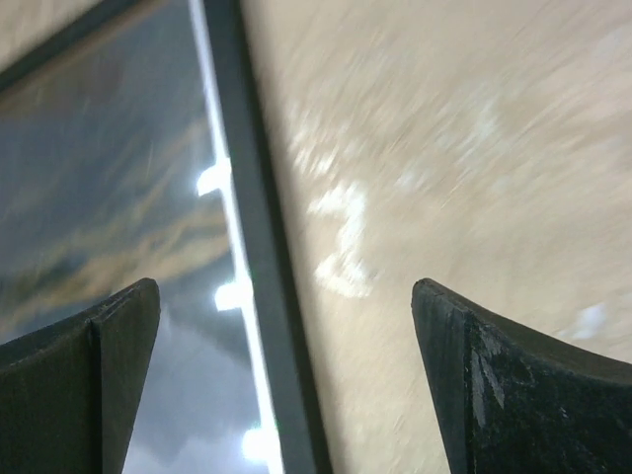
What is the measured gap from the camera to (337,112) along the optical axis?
0.236 metres

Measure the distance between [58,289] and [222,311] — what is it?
16.2 centimetres

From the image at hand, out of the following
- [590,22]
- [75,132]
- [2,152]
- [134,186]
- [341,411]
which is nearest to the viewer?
[590,22]

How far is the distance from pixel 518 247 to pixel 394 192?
63 millimetres

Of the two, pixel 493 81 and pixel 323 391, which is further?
pixel 323 391

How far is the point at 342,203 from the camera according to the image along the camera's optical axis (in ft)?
0.768

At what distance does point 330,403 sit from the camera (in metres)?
0.236

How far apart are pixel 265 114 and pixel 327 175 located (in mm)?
56

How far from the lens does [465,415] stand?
10.7 cm

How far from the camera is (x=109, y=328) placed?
0.104m

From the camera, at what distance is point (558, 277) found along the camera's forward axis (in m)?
0.193

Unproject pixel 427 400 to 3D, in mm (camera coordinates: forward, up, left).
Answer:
(215, -81, -55)

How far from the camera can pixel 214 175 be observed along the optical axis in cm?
26.8

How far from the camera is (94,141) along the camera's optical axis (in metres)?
0.315

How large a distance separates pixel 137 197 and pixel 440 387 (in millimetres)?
247

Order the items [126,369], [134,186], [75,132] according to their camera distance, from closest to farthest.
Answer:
[126,369] < [134,186] < [75,132]

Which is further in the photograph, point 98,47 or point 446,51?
point 98,47

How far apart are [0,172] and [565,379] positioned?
1.465ft

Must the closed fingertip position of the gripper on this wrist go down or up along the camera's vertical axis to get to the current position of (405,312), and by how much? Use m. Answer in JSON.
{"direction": "down", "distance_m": 0.021}

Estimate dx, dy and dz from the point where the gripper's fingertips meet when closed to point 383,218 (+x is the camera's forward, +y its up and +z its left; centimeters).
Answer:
(7.6, 2.7, -4.5)

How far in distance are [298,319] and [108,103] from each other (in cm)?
21.6

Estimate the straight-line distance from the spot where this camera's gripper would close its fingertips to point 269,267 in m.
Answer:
0.097

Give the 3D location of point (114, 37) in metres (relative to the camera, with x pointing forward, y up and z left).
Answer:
(0.307, 0.147, 0.149)

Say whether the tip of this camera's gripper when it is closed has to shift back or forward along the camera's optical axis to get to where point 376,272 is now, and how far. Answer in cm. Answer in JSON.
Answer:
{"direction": "forward", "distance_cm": 7.7}

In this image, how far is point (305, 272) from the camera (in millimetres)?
243

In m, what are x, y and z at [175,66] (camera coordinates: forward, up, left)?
(0.283, 0.114, 0.095)

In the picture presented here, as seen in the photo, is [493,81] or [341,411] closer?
[493,81]
